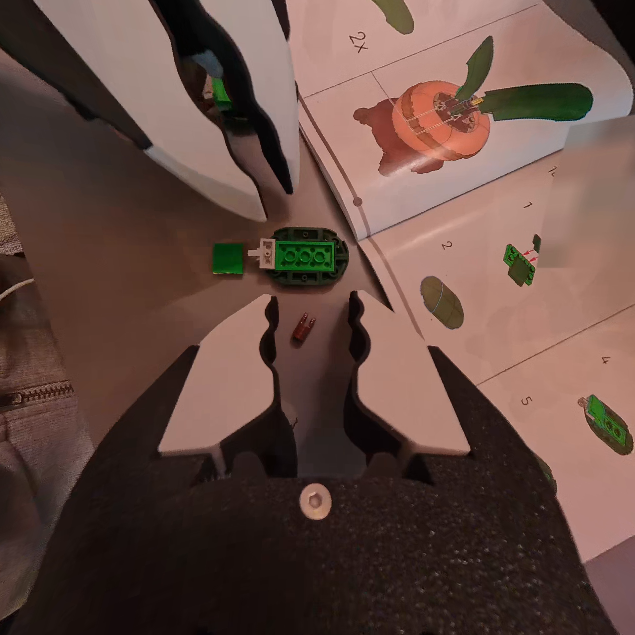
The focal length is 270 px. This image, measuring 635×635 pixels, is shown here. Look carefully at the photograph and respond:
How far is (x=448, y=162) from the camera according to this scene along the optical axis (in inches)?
5.85

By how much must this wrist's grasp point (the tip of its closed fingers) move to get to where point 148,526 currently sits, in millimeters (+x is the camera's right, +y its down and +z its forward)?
(-28, 46, -97)

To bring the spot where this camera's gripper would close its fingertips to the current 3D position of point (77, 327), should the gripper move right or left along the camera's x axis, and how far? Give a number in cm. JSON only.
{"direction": "left", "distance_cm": 13.1}

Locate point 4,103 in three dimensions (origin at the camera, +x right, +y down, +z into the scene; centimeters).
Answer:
(-19.1, -13.0, 16.2)

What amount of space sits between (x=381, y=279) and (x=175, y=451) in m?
0.121

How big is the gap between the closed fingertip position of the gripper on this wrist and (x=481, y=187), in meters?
0.117

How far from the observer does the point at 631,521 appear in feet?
0.442

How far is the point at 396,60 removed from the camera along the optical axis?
0.165 metres

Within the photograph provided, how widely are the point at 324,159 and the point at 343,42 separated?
8.4 centimetres

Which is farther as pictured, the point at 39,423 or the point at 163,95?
the point at 39,423

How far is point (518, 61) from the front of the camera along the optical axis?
6.28 inches

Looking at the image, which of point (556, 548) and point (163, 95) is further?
point (163, 95)

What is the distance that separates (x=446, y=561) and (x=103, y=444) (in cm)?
7.3

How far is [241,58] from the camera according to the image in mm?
98

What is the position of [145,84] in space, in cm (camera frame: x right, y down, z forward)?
(-5.4, -7.4, 8.4)

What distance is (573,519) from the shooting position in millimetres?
135

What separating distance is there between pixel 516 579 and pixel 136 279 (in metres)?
0.183

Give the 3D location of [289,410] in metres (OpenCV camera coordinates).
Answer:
(-0.015, 0.050, 0.142)

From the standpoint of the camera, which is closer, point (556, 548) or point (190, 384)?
point (556, 548)

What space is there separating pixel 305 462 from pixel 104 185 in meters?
0.195

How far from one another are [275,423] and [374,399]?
0.028 meters

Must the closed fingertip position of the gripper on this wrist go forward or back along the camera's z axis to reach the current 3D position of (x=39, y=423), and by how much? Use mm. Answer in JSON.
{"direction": "forward", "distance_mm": 27}

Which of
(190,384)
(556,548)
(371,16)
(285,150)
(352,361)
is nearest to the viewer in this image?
(556,548)

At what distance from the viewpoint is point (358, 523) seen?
0.047 metres

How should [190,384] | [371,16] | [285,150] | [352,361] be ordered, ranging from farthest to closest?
[371,16], [352,361], [285,150], [190,384]

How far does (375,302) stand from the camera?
11.6 cm

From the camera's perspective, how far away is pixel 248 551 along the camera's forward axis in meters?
0.043
